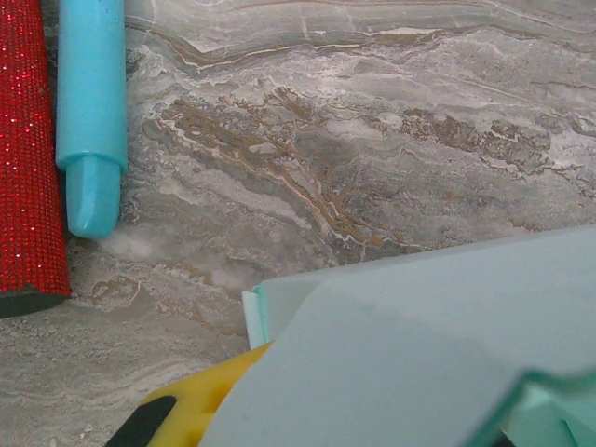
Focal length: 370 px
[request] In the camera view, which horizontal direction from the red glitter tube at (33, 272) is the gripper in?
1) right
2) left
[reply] 1
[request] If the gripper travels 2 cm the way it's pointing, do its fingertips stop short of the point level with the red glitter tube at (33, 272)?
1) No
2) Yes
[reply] 2
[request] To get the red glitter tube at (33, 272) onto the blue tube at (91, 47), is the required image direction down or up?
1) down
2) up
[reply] 2
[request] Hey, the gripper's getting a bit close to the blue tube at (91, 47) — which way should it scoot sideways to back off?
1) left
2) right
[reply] 2
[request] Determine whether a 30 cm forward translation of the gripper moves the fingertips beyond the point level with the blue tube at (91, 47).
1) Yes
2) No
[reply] 1
